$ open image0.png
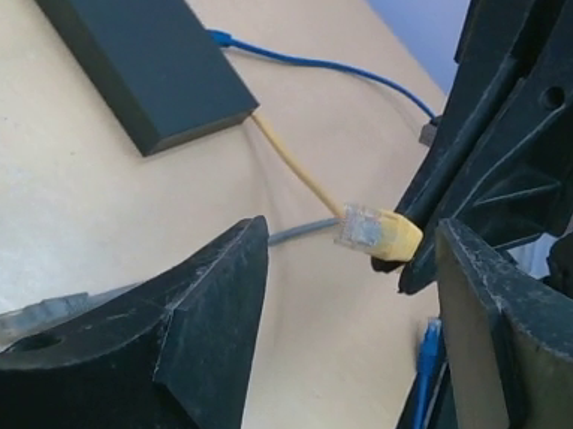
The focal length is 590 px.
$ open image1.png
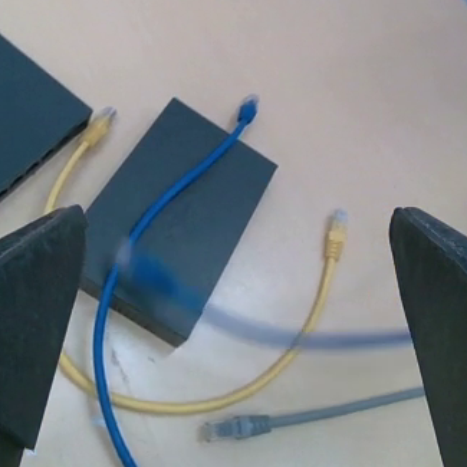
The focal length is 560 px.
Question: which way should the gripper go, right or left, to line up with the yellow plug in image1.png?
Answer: right

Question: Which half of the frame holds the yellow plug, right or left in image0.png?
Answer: right

